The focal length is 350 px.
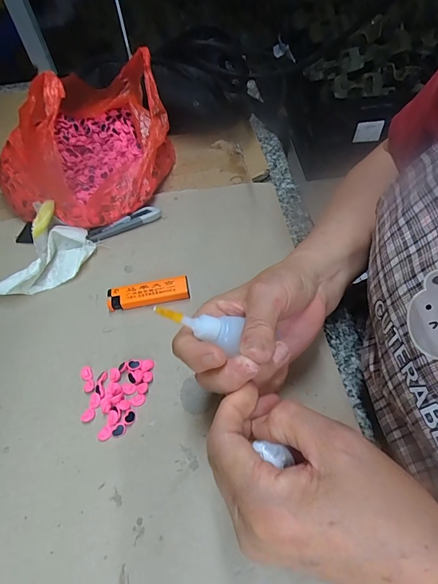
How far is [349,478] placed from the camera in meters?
0.15

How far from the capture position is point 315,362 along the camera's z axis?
315 millimetres

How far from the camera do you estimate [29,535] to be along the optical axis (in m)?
0.25

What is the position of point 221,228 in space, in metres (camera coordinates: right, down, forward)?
(0.003, -0.072, 0.405)

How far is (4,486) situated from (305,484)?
243 mm

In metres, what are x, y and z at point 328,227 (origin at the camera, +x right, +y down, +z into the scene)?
(0.096, -0.056, 0.311)

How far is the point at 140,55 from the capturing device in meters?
0.40

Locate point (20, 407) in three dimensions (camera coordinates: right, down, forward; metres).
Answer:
(-0.174, 0.102, 0.304)

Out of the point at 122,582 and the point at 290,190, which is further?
the point at 290,190

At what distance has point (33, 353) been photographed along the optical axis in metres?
0.34

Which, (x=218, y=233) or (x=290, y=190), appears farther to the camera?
(x=290, y=190)

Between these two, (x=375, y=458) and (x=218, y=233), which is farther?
(x=218, y=233)

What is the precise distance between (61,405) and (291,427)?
0.22 m

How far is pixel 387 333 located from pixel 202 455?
6.33 inches

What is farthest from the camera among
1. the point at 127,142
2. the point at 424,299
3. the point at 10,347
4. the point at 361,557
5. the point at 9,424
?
the point at 127,142

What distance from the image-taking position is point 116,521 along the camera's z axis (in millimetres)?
245

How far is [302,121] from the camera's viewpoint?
58.09 inches

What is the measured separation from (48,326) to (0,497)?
5.92 inches

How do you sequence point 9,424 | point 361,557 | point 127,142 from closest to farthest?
point 361,557 < point 9,424 < point 127,142

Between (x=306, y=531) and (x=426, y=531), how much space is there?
0.05 m

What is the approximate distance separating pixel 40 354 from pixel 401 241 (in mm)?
321

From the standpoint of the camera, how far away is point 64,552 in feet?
0.78

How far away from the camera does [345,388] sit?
0.994ft
